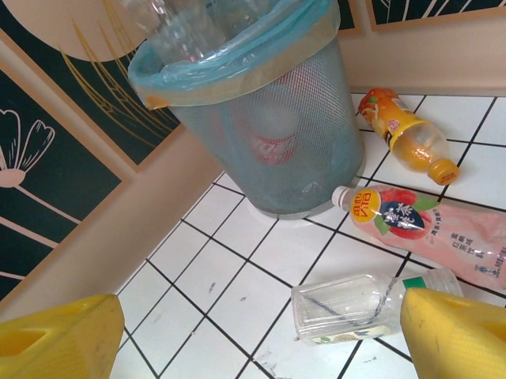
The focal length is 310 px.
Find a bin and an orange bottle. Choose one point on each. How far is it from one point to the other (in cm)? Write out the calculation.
Bin: at (277, 142), depth ≈ 36.5 cm
Orange bottle: at (407, 134), depth ≈ 42.1 cm
Offset across the image ≈ 18.3 cm
Depth offset = 42.1 − 36.5 = 5.6 cm
Distance = √(offset across the image² + depth offset²) = √(18.3² + 5.6²) = 19.1 cm
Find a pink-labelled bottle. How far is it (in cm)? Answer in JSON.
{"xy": [419, 225], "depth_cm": 32.9}
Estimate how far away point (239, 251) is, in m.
0.500
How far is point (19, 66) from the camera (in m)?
0.467
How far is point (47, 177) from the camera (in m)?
0.526
